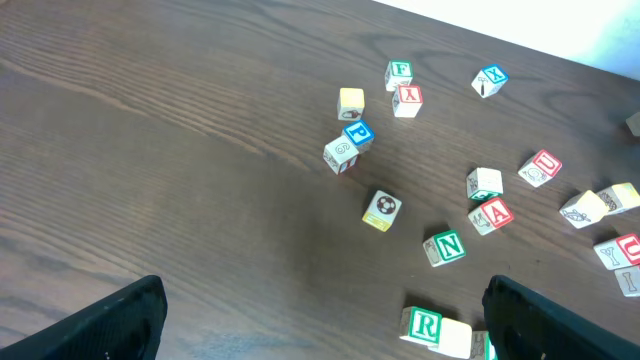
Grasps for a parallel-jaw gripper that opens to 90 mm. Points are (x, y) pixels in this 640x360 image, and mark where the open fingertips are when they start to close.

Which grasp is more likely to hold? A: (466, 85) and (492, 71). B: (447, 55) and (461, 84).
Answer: A

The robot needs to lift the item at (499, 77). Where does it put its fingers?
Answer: [[474, 71], [495, 100]]

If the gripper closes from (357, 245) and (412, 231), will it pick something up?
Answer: No

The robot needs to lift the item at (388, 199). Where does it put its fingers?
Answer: [[359, 203], [399, 225]]

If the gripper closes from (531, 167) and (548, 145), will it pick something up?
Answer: No

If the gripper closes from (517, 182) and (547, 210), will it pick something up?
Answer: No

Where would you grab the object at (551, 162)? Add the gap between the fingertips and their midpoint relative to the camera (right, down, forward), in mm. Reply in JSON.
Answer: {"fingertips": [[512, 152], [558, 190]], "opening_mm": 71, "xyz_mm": [277, -12, 421]}

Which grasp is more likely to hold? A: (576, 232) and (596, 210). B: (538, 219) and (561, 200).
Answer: A

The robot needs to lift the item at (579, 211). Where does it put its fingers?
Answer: [[558, 195], [597, 228]]

